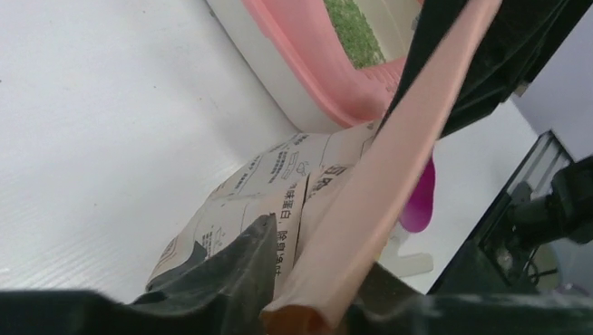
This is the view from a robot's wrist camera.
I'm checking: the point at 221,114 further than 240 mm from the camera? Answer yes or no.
yes

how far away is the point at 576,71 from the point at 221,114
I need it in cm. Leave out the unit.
64.9

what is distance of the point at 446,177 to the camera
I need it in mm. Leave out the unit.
529

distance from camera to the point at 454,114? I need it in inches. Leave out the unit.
8.7

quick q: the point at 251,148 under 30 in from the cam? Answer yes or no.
yes

